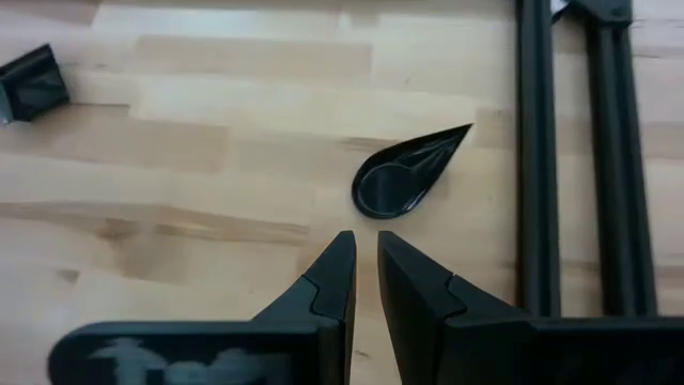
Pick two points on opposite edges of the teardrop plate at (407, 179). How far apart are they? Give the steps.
Actual size: about 4.1 cm
Opposite edges: (391, 147), (434, 183)
Size in the image = sqrt((434 - 391)^2 + (183 - 147)^2) = 56 px
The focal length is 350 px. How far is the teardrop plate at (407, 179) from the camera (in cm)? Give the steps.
Depth = focal length * actual size / size in the image = 350 * 4.1 / 56 = 25.6 cm
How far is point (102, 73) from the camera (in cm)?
31.9
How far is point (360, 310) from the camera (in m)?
0.240
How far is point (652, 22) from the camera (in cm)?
27.0
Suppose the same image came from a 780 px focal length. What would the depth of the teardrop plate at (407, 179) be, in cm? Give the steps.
Depth = focal length * actual size / size in the image = 780 * 4.1 / 56 = 57.1 cm
